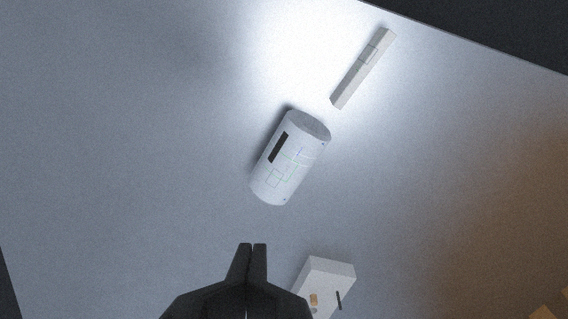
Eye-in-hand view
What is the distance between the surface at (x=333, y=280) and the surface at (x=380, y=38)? 41.1 centimeters
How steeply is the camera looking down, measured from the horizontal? 60 deg
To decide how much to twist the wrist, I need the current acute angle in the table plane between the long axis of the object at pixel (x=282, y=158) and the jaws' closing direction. 62 deg
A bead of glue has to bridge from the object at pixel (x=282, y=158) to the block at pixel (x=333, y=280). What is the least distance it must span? 16.9 centimeters
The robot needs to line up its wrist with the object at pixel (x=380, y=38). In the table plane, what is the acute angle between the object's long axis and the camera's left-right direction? 58 deg
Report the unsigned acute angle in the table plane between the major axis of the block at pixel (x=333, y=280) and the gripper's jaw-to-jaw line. 73 deg
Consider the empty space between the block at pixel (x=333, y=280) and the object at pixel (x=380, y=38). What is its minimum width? 29.8 centimeters
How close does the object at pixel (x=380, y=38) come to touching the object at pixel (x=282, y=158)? 3.0 centimeters
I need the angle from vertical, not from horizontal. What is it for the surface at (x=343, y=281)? 89 deg
